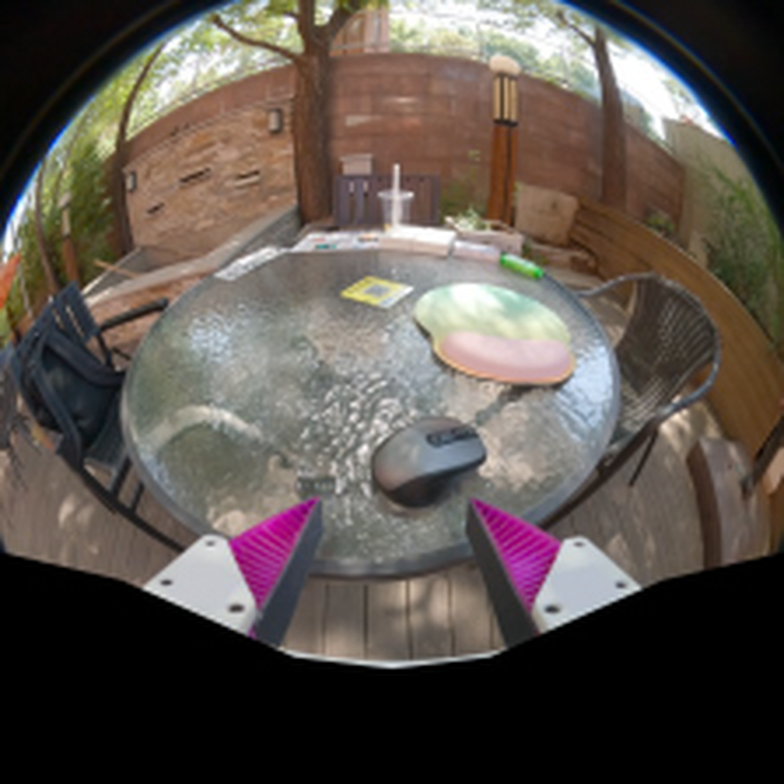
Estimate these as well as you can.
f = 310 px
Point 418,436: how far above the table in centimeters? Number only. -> 3.4
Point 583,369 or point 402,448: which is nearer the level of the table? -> point 583,369
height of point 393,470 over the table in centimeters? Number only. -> 2.6
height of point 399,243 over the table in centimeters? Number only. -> 1.6
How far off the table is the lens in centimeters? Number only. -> 21.4
